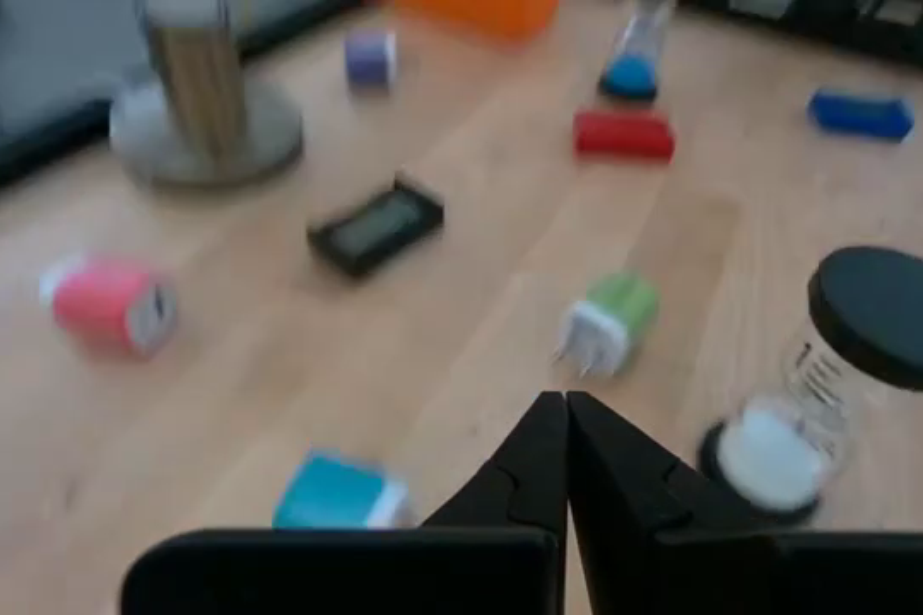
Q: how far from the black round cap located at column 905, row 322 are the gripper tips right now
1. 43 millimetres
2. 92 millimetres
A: 2
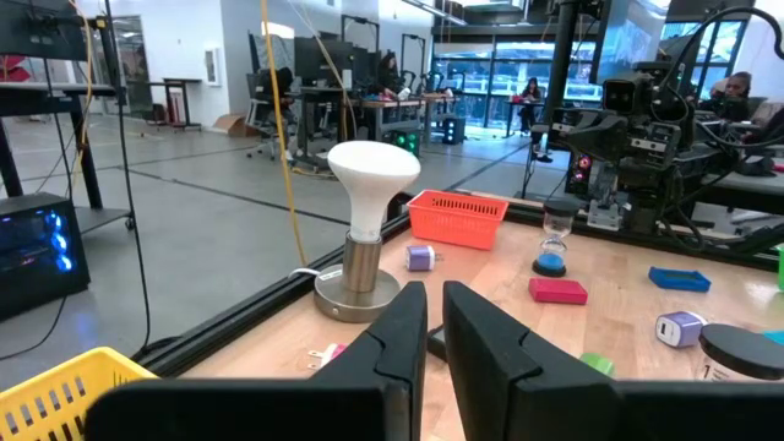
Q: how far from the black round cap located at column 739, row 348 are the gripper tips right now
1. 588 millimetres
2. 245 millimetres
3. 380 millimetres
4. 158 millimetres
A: 2
